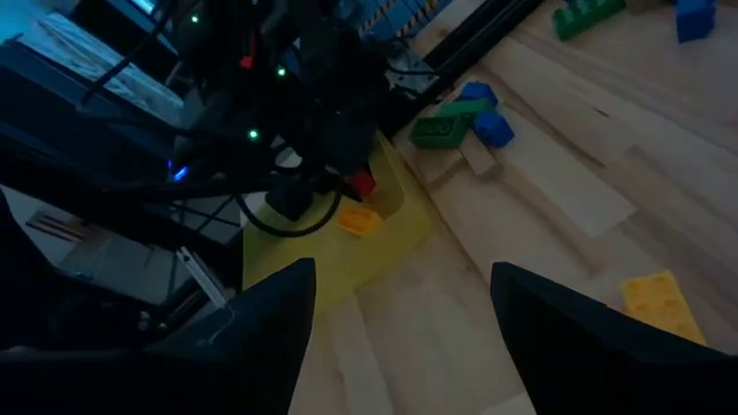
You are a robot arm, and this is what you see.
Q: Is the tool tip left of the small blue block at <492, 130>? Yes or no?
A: yes
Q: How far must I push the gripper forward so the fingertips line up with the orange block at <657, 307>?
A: 4.4 in
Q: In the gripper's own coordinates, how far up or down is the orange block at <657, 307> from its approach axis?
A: 3.6 in down
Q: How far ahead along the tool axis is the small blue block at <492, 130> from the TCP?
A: 12.3 in
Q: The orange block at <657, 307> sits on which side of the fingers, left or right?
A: right
